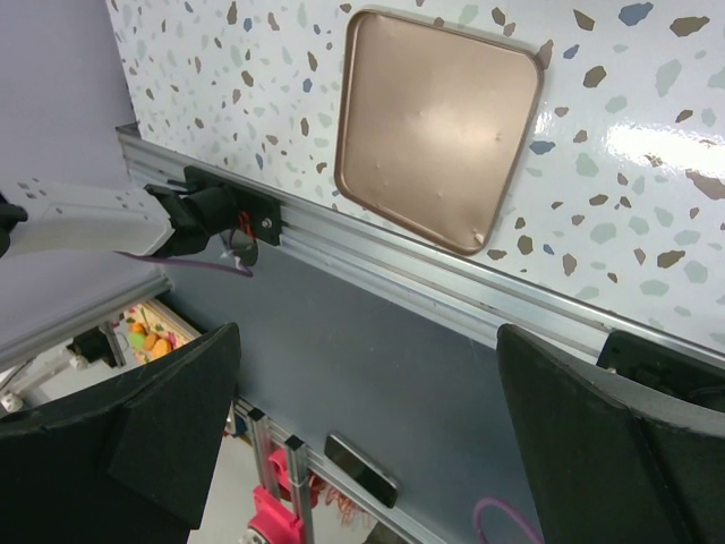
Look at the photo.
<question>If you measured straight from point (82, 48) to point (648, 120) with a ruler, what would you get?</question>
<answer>76.9 cm</answer>
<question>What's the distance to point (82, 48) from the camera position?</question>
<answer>67.0 cm</answer>
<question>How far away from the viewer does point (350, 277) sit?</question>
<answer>56.3 cm</answer>
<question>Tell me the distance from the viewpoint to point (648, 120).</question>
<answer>30.6 cm</answer>
